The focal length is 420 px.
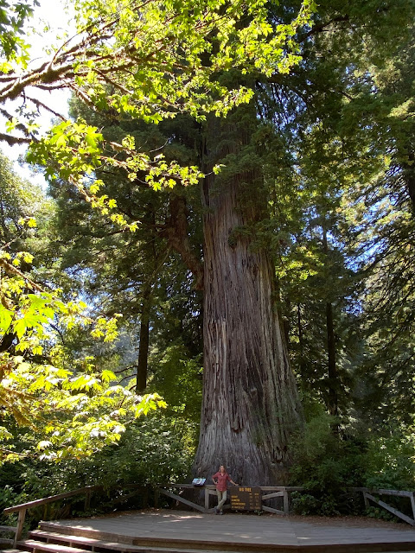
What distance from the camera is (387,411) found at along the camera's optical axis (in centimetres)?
1243

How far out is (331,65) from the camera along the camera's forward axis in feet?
33.1

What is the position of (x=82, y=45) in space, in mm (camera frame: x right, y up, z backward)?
(-1229, 2276, -4145)

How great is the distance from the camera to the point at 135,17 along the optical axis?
4.32 meters

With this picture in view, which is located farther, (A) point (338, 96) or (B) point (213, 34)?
(A) point (338, 96)

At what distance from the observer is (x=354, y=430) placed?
1511cm

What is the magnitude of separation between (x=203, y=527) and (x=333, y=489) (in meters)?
2.79

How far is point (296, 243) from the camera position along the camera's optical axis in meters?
11.2

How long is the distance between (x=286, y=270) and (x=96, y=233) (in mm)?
5237

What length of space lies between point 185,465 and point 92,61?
7.83 metres

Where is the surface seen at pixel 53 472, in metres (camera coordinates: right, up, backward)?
(-3.00, -3.81, -8.20)

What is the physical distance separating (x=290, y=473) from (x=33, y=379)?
19.5 feet

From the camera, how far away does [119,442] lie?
8984mm

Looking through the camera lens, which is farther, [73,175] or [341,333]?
[341,333]

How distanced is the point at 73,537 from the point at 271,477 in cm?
363

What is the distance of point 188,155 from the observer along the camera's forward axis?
31.5 ft

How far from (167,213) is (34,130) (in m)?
10.1

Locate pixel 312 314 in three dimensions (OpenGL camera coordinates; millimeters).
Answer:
(3981, -1458, -15961)

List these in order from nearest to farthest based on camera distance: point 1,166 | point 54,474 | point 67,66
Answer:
point 67,66 < point 54,474 < point 1,166

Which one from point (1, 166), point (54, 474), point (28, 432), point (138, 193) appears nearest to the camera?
point (54, 474)

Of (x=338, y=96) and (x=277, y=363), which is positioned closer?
(x=277, y=363)

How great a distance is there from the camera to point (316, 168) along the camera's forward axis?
10.5 m

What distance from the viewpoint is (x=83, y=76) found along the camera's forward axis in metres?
4.01
